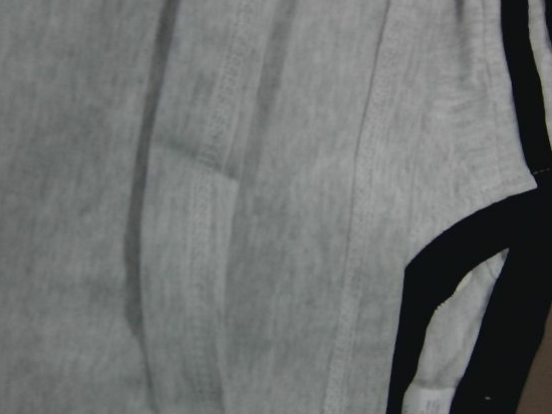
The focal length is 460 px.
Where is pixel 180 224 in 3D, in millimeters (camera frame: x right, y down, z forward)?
(-28, 5, 137)

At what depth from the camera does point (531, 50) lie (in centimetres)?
17.3

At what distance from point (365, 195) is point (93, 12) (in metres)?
0.100

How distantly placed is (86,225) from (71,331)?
31 mm

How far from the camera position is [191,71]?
141 mm

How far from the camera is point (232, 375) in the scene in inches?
5.69

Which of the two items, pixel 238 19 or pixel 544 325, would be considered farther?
pixel 544 325

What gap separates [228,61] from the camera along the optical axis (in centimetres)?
14.4

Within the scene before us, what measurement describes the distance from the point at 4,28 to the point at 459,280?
0.160 meters

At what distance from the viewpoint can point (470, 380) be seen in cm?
16.6

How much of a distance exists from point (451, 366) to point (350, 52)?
0.380 feet

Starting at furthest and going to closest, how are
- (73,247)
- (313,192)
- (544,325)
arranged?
(544,325)
(313,192)
(73,247)

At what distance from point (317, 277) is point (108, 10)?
10.2cm

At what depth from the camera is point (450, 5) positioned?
165mm

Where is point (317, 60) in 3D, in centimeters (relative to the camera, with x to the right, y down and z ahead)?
(1.4, -4.8, 15.2)

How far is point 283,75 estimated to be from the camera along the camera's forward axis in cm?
14.9

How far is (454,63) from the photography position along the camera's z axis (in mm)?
166

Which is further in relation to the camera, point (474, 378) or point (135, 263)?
point (474, 378)

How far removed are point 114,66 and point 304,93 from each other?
58mm

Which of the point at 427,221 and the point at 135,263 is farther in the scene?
the point at 427,221

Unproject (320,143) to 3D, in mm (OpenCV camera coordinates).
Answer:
(15, -21, 153)

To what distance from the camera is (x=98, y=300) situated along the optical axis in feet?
0.438

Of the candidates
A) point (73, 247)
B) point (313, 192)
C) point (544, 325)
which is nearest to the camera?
point (73, 247)
